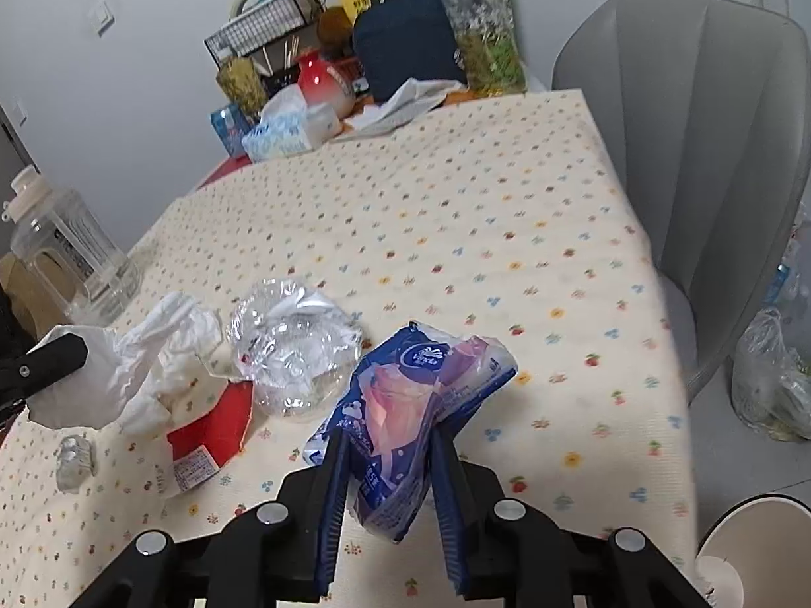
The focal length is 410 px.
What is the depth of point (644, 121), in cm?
47.8
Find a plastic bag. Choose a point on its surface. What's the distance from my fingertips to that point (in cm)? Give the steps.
Where the fingertips would meet: pixel (389, 444), depth ≈ 12.9 cm
Plastic bag: pixel (292, 339), depth ≈ 22.8 cm
Ahead = object depth - fingertip depth = 22.8 - 12.9 = 9.9 cm
Right of the fingertips ≈ -5.4 cm
Down from the fingertips ≈ -3.2 cm
Straight-line distance = √(ahead² + right² + down²) = √(9.9² + (-5.4)² + (-3.2)²) = 11.7 cm
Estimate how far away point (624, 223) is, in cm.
24.8
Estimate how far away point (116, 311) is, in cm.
42.7
